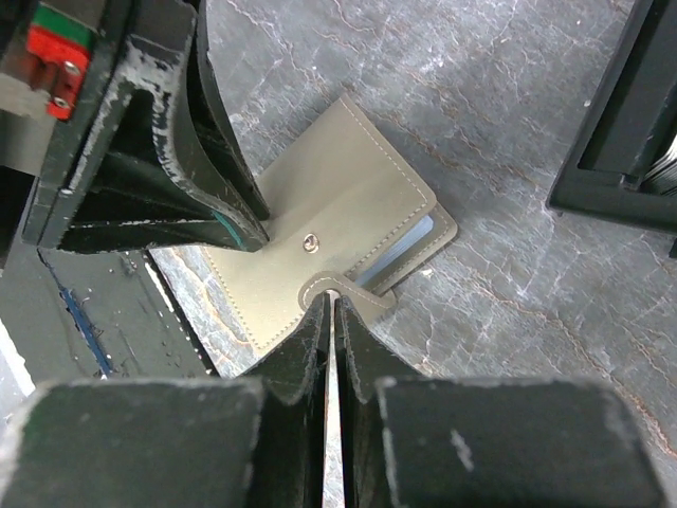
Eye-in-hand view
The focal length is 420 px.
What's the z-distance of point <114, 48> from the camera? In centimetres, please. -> 7 centimetres.
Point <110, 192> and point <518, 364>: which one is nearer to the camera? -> Point <110, 192>.
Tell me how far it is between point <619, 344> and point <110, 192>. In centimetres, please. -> 20 centimetres.
